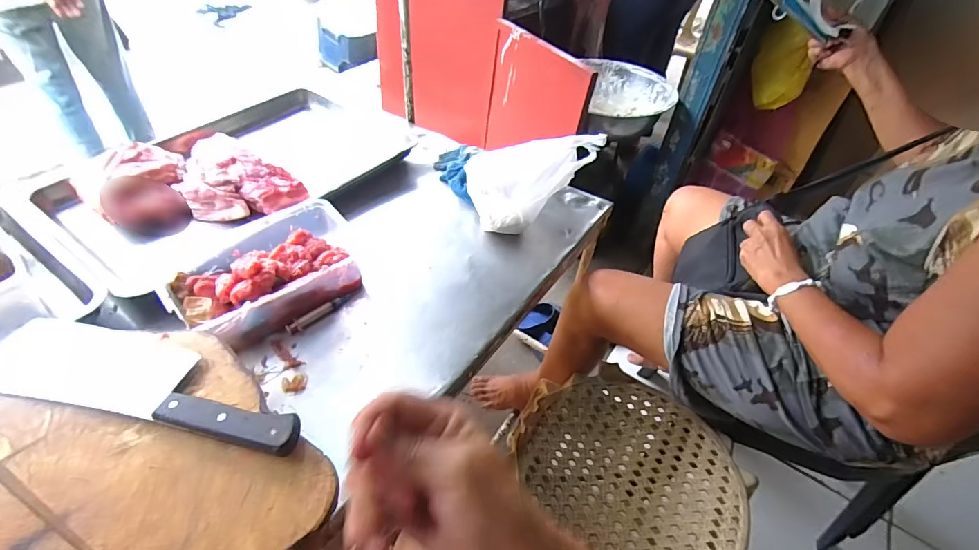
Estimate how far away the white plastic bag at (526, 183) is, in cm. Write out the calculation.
Edges: (464, 170), (606, 140)
Actual size ≈ 25.2 cm
Apparent size = √((606 − 464)² + (170 − 140)²) = 145 px
Focal length ≈ 450 px
Distance from the camera = focal length × actual size / apparent size = 450 × 25.2 / 145 = 78.2 cm
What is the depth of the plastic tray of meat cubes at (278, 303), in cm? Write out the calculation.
Edges: (191, 329), (351, 241)
Actual size ≈ 26.6 cm
Apparent size = √((351 − 191)² + (329 − 241)²) = 183 px
Distance from the camera = focal length × actual size / apparent size = 450 × 26.6 / 183 = 65.4 cm
